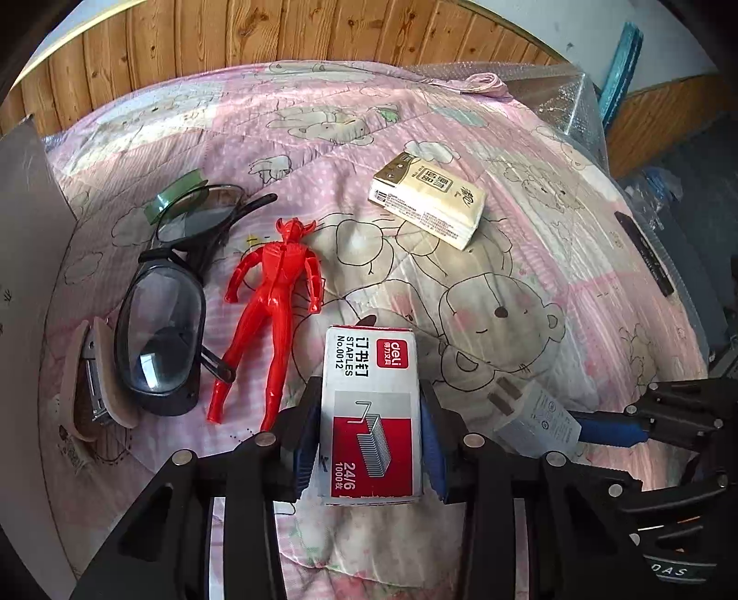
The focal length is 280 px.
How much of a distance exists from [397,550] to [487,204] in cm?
25.4

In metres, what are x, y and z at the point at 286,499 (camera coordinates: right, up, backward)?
(-0.023, -0.052, -0.064)

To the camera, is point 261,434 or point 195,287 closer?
point 261,434

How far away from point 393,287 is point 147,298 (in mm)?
133

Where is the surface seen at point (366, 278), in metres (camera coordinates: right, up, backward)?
(-0.001, 0.019, -0.156)

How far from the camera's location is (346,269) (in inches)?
6.15

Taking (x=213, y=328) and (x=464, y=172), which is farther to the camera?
(x=464, y=172)

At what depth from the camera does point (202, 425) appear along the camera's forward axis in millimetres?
103

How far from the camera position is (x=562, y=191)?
29.4 cm

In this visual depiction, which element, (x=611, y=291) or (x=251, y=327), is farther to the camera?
(x=611, y=291)

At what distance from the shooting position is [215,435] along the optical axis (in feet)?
0.335

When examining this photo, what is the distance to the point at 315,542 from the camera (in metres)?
0.087

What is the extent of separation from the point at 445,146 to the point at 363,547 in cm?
34.6

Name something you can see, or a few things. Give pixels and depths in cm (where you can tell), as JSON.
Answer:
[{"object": "container wall", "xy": [27, 230]}, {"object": "tissue pack", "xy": [428, 203], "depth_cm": 16.7}, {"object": "green tape roll", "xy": [172, 198], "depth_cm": 13.0}]

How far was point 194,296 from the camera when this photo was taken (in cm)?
11.5

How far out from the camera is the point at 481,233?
0.196 meters

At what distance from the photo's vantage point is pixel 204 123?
0.222m

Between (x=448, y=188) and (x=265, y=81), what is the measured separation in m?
0.377
